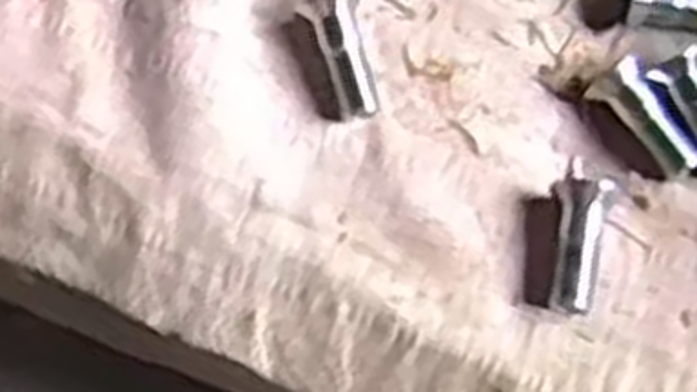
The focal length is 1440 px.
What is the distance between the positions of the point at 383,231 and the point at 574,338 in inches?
2.32

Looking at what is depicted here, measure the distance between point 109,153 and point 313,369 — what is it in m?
0.08

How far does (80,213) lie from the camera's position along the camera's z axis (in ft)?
1.29

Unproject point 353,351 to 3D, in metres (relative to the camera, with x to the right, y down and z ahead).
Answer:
(0.001, 0.042, 0.392)

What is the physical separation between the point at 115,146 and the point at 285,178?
0.05 m

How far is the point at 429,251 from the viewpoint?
39.3 centimetres

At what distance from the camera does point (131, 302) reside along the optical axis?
15.72 inches

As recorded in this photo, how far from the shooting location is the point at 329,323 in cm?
39.0

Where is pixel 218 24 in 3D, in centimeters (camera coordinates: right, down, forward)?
(-3.6, -4.8, 40.1)

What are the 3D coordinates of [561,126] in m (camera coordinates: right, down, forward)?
(0.060, -0.020, 0.409)

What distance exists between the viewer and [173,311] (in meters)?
0.40

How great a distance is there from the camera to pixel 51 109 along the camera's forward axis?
0.39 metres

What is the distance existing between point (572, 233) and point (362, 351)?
0.214ft

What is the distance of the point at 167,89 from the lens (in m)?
0.40

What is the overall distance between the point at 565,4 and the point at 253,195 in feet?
0.35

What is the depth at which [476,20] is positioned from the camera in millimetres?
412

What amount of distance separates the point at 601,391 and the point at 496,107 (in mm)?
85

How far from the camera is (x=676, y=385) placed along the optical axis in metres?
0.39
